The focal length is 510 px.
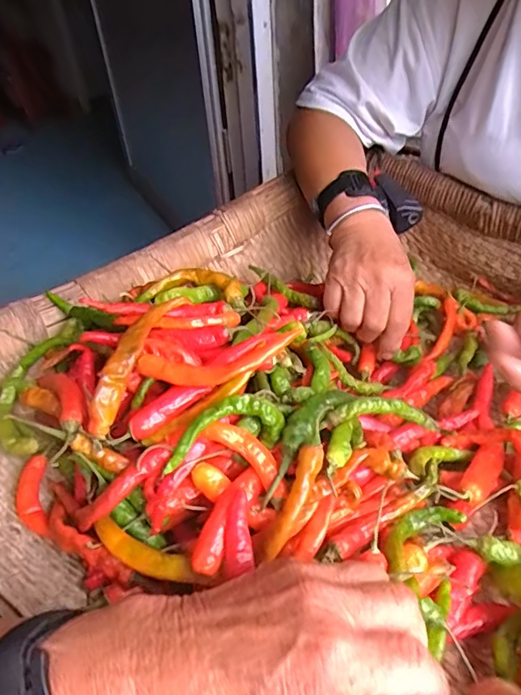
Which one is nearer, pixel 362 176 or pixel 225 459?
pixel 225 459

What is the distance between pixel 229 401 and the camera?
0.300m

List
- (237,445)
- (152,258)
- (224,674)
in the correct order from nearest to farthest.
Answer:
1. (224,674)
2. (237,445)
3. (152,258)

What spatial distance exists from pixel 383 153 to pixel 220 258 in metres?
0.250

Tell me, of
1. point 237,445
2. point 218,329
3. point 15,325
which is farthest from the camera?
point 15,325

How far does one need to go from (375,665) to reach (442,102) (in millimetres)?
547

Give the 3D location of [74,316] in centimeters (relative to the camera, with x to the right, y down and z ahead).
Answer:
(-15.4, -2.5, 42.4)

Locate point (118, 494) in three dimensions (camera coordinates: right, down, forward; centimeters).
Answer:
(-8.4, 8.7, 30.3)

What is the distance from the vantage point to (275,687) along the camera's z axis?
0.196 m

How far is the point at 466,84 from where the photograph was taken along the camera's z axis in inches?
21.02

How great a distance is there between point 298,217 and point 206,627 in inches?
18.30

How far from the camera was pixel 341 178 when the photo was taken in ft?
1.650

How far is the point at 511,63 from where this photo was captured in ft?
1.594

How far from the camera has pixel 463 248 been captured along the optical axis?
0.594 metres

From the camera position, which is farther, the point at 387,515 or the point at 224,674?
the point at 387,515

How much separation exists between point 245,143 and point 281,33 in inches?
7.48

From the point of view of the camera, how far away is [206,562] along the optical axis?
27.3 centimetres

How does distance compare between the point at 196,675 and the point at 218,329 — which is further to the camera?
the point at 218,329

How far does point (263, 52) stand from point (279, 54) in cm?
4.2

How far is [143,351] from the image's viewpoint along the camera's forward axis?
330mm

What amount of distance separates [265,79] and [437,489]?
2.574 ft

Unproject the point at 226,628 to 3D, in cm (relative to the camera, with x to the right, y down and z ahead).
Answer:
(-1.4, 11.7, 21.3)

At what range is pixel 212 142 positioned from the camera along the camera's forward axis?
3.312ft
